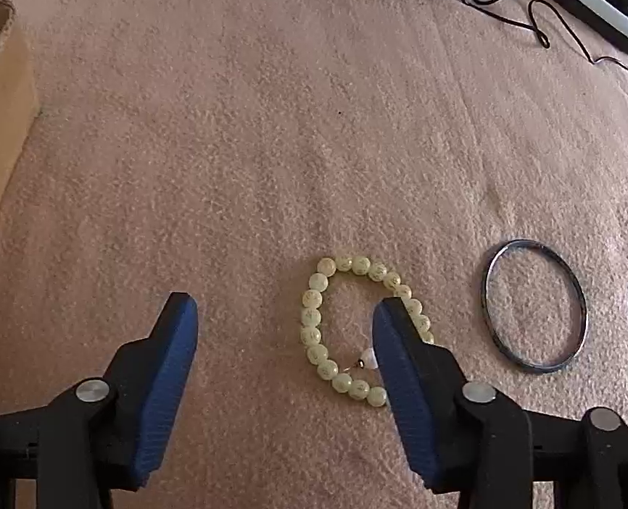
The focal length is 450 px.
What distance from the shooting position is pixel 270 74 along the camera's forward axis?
223 millimetres

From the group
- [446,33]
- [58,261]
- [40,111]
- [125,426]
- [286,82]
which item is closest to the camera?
[125,426]

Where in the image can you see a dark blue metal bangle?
(534,305)

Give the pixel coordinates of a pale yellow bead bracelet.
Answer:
(338, 315)

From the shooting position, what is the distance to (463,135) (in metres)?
0.238

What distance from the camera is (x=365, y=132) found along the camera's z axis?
220 millimetres

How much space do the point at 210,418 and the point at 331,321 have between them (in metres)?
0.060

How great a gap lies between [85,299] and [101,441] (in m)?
0.101

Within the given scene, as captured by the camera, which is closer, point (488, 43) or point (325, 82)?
point (325, 82)

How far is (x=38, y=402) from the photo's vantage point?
13.5cm

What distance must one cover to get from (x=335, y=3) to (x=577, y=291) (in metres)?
0.234

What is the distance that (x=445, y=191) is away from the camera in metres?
0.218

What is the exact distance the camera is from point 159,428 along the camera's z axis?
8.3cm

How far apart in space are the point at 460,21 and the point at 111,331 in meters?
0.310

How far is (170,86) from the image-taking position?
0.671ft

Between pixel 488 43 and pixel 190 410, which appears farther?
pixel 488 43

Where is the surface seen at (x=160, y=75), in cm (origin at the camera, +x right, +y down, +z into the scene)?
(-7.8, -9.0, 20.6)

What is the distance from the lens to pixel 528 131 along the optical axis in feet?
0.844

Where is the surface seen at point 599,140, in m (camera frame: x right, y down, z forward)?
(0.216, -0.076, 0.279)
